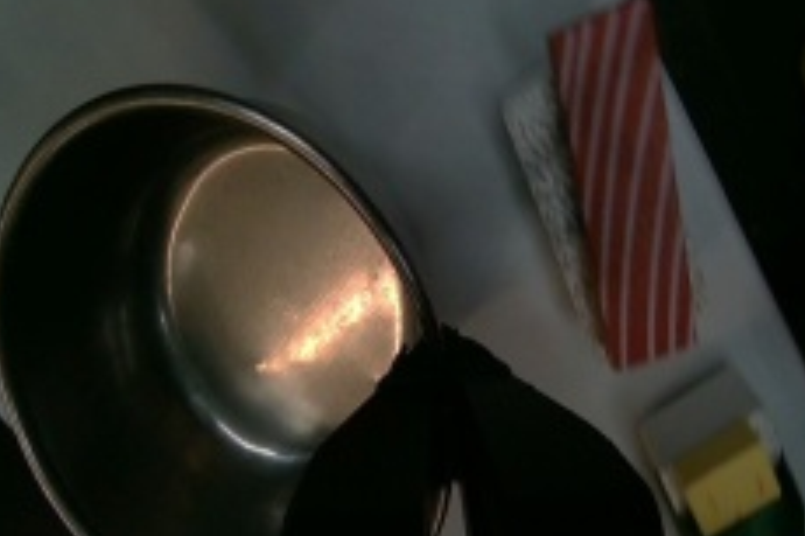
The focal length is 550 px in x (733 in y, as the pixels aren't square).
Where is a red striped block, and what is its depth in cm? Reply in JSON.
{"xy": [628, 180], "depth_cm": 15.3}
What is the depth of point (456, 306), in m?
0.21
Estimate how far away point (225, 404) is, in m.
0.17
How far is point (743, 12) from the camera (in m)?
0.17
